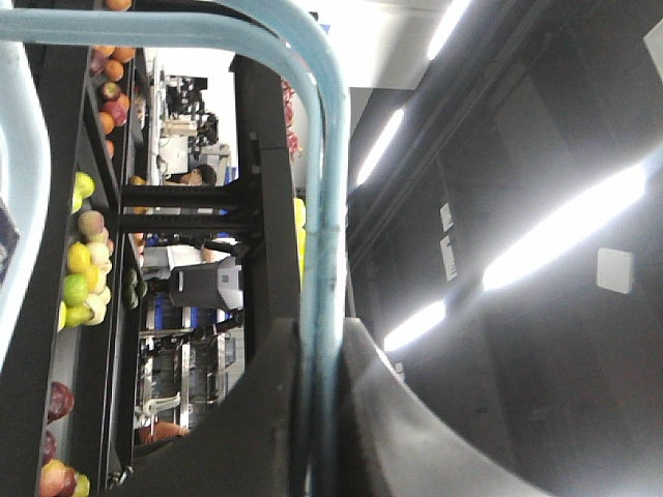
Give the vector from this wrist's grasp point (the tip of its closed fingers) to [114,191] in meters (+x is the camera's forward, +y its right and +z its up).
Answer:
(1.658, -0.707, 0.150)

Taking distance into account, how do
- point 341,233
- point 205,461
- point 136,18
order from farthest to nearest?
point 136,18 → point 341,233 → point 205,461

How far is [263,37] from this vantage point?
143 millimetres

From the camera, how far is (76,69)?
4.308 feet

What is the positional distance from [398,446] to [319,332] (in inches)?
1.50

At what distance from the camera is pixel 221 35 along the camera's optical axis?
0.153 metres

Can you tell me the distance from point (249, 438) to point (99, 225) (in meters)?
1.619

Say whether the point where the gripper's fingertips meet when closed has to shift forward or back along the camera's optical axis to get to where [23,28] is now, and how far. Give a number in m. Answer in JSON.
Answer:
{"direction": "forward", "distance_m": 0.040}

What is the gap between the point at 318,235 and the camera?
125mm

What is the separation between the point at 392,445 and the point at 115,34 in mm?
146

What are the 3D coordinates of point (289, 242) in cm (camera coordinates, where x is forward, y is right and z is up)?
(159.2, -9.2, -5.3)

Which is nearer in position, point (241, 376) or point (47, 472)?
point (241, 376)

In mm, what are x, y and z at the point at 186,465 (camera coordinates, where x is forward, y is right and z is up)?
(63, -16, -29)

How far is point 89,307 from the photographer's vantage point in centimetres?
134.2

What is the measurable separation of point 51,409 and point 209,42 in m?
1.144

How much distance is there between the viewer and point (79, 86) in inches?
50.90

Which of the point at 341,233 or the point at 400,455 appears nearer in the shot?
the point at 400,455

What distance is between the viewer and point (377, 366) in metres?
0.094

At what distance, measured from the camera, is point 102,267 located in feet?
5.209

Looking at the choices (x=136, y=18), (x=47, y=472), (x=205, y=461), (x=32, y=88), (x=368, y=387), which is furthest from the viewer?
(x=47, y=472)

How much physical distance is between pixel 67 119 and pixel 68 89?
9.2cm

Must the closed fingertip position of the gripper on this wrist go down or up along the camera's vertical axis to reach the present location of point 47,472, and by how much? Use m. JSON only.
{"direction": "down", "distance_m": 0.469}

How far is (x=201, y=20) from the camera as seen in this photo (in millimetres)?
148

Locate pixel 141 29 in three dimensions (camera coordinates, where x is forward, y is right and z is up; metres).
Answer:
(0.158, -0.054, 0.060)

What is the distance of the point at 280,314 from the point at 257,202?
656mm

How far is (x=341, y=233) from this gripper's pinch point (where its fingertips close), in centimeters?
3.0
